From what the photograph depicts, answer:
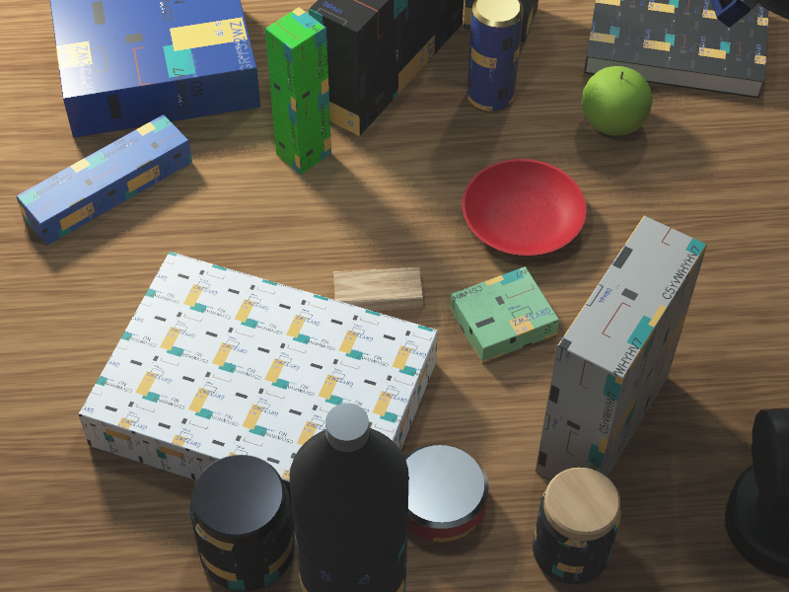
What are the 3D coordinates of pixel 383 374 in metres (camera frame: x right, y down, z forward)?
(-0.010, 0.072, 1.326)

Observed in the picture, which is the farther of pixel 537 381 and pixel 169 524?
pixel 537 381

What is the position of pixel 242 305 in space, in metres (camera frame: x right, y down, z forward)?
(-0.144, 0.009, 1.370)

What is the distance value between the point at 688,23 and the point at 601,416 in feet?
2.028

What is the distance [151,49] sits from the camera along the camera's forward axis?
61.41 inches

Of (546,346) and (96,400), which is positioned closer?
(96,400)

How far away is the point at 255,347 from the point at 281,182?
0.255 m

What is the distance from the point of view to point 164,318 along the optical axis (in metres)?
1.361

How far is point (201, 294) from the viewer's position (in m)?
1.377

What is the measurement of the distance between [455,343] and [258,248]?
229 mm

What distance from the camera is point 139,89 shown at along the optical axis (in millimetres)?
1531

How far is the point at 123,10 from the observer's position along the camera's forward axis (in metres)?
1.595

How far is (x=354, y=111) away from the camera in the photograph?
1544 millimetres

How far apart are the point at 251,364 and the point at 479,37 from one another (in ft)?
1.427

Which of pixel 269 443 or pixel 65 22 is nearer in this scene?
pixel 269 443

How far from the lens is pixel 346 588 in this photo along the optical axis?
44.12 inches

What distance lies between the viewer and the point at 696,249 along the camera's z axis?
1.221 metres
